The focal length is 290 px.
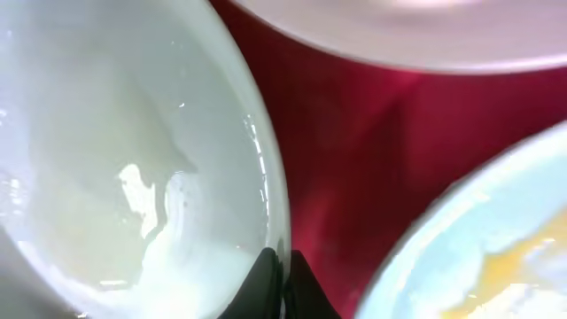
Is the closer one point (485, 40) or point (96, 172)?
point (485, 40)

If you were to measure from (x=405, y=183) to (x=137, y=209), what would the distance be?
94 mm

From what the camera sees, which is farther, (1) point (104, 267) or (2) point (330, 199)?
(1) point (104, 267)

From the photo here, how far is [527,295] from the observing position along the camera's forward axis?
0.273 feet

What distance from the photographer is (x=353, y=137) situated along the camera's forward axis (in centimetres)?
9.1

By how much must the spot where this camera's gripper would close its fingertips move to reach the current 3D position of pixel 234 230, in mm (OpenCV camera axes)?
(-16, -10, 3)

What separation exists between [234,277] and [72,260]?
0.078 m

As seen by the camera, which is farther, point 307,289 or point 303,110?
point 303,110

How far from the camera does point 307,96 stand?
0.092 metres

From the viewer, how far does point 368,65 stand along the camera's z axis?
3.35 inches

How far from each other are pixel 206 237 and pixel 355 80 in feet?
0.238

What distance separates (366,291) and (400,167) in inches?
1.65

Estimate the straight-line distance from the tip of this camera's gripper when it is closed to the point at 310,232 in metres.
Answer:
0.016

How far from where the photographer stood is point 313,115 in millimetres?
93

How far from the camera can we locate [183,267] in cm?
10.7

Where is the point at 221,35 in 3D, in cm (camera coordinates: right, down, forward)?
(-1.8, -3.6, 8.4)

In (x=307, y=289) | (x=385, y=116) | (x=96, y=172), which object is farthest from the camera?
(x=96, y=172)

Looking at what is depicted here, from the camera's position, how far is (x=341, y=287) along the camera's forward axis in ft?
0.346

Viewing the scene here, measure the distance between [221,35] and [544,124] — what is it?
0.303 ft

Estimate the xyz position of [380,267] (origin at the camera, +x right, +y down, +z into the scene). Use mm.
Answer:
(31, 34, 90)

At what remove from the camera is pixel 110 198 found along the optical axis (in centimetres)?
10.9

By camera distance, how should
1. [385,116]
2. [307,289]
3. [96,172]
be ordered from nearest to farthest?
[307,289] → [385,116] → [96,172]

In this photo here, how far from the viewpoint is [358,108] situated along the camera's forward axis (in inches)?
3.49

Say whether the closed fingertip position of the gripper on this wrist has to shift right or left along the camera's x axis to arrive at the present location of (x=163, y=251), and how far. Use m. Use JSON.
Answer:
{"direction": "left", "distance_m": 0.044}

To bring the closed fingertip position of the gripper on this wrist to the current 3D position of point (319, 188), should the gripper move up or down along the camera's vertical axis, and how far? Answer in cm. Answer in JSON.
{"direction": "up", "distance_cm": 2.5}

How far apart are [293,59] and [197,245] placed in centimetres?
7.2

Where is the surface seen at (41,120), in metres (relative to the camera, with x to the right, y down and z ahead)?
(-0.095, -0.015, 0.113)
